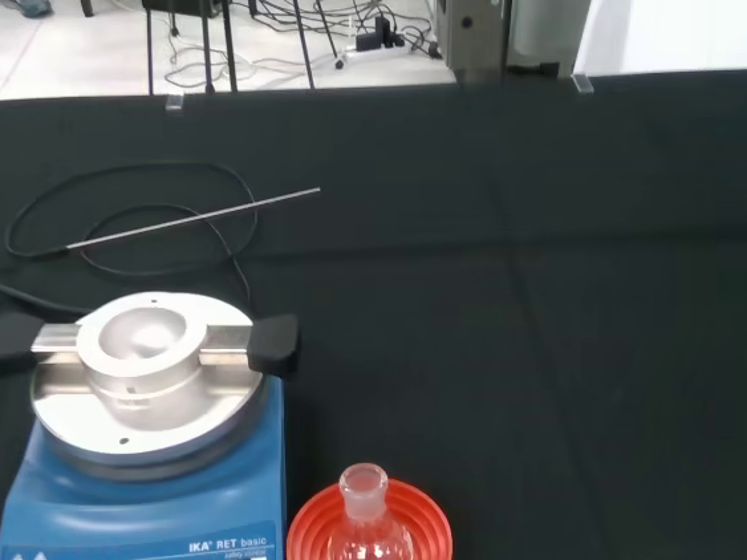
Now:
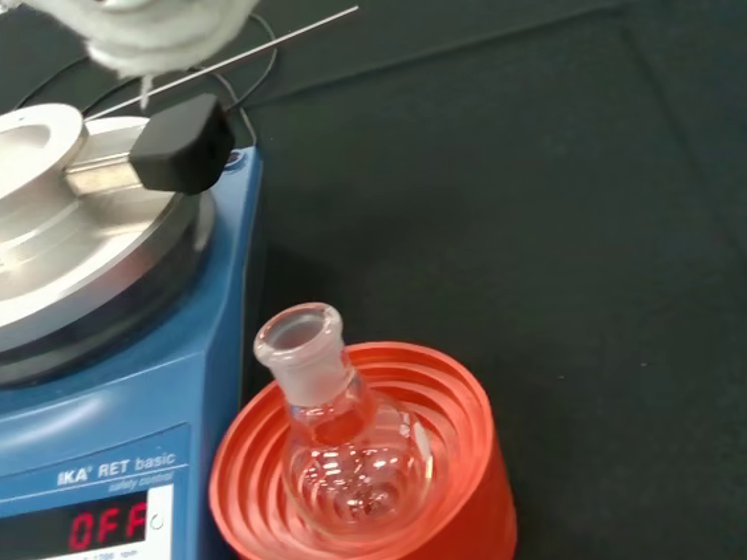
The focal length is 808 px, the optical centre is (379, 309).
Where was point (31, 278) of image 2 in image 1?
[166, 414]
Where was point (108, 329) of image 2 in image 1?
[213, 453]
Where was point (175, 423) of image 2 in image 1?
[264, 520]
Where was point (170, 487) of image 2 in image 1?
[264, 558]
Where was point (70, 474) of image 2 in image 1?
[197, 545]
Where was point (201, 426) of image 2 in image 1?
[281, 523]
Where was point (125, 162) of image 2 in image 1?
[242, 353]
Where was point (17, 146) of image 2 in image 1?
[155, 322]
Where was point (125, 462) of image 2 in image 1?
[233, 540]
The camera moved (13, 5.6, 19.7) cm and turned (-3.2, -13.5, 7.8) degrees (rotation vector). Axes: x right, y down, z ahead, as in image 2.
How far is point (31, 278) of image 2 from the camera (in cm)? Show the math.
Same point in image 1: (166, 414)
Lens distortion: small
Corrected for the turn = (166, 414) rotated by (3.2, 13.5, -7.8) degrees = (374, 380)
Shift in x = 374 - 31 = 343 px
Pixels from centre = 374 - 379 = -5 px
Depth = (focal length * move right - pixels from centre * move ahead) / shift = (808 * 13 - (-5) * 19.7) / 343 = (10504 - (-98.5)) / 343 = 10602.5 / 343 = 30.9 cm
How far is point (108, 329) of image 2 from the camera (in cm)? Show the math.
Same point in image 1: (213, 453)
Lens distortion: small
Corrected for the turn = (213, 453) rotated by (3.2, 13.5, -7.8) degrees = (423, 413)
Shift in x = 423 - 108 = 315 px
Pixels from centre = 423 - 379 = 44 px
Depth = (focal length * move right - pixels from centre * move ahead) / shift = (808 * 13 - 44 * 19.7) / 315 = (10504 - 866.8) / 315 = 9637.2 / 315 = 30.6 cm
